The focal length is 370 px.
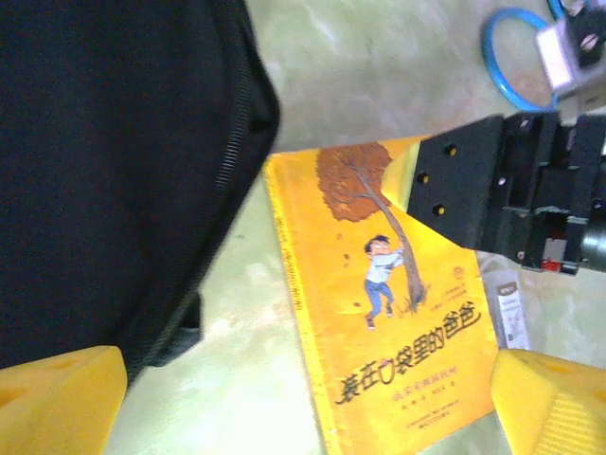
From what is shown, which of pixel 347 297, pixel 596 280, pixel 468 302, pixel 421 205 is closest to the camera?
pixel 421 205

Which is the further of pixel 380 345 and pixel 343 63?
pixel 343 63

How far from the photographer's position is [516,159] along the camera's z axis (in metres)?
0.160

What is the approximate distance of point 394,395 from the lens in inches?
9.56

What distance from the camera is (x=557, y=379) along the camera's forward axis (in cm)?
7.3

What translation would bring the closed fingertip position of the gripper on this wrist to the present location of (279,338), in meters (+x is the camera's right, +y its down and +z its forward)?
(-0.016, 0.039, 0.136)

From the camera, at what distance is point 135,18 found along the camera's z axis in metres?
0.161

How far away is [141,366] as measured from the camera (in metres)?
0.121

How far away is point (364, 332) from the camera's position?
0.240 m

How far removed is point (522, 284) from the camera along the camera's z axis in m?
0.333

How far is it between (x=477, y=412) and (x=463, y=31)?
0.329 metres

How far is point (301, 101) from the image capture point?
26.1 cm

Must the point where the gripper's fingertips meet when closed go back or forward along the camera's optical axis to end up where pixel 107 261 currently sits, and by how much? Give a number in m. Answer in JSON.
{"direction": "forward", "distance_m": 0.035}

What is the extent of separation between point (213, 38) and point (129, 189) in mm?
78

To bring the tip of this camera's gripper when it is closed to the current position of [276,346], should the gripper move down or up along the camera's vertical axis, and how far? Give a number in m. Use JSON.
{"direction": "down", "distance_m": 0.044}

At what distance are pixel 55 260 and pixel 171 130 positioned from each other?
2.61 inches

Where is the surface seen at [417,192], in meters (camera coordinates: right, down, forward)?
(0.055, -0.017, 0.180)

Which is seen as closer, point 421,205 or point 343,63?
point 421,205

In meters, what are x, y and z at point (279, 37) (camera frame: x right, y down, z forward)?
(-0.016, -0.134, 0.261)

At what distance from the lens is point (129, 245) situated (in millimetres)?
133

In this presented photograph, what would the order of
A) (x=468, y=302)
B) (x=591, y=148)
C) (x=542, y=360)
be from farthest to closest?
(x=468, y=302)
(x=591, y=148)
(x=542, y=360)

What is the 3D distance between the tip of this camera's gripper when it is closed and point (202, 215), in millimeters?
72

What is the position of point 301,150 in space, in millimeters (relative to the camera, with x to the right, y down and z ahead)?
(-1, -53, 256)

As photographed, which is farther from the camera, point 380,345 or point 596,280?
point 596,280

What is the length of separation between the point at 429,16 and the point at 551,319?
0.983ft

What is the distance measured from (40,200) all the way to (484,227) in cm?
17.7

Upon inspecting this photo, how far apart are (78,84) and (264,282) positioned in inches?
5.55
